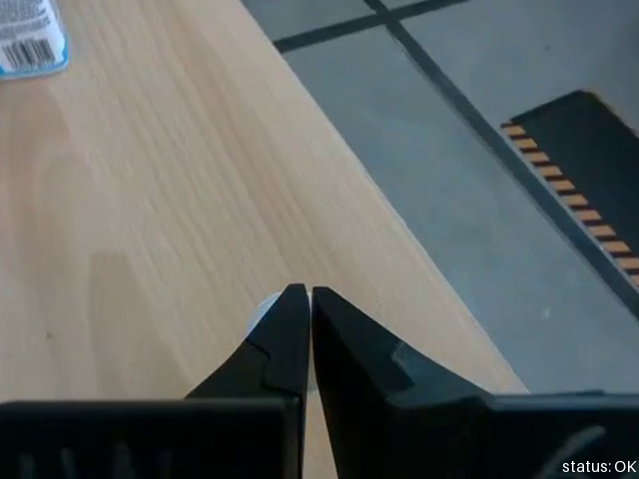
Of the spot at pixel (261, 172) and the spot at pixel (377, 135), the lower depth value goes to the spot at pixel (261, 172).
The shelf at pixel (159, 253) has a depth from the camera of 170 mm.
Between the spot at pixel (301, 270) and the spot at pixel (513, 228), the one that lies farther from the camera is the spot at pixel (513, 228).
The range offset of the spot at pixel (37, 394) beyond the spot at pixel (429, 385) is 77 mm.
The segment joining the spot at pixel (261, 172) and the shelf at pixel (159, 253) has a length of 59 mm.
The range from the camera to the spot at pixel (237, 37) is 229 mm.
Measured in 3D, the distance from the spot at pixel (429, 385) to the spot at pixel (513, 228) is 1470 mm.
